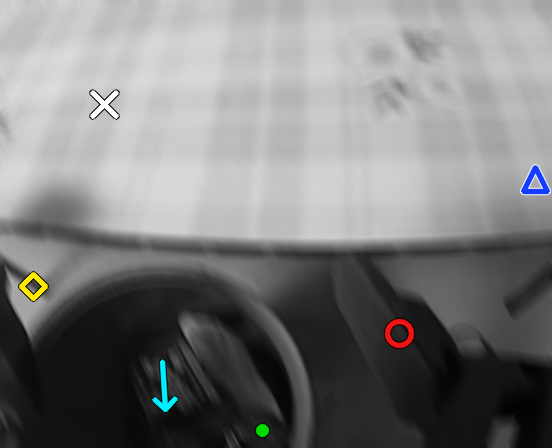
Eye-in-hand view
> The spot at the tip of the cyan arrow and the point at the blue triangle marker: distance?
About 40.8 cm.
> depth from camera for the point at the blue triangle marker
About 18.0 cm.
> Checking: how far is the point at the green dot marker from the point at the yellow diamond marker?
About 51.6 cm.
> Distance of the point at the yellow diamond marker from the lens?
About 69.1 cm.
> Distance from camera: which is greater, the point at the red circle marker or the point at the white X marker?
The point at the white X marker.
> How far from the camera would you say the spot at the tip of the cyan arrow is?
About 42.8 cm.
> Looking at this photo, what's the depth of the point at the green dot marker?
About 42.2 cm.
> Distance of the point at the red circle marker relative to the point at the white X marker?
About 21.4 cm.
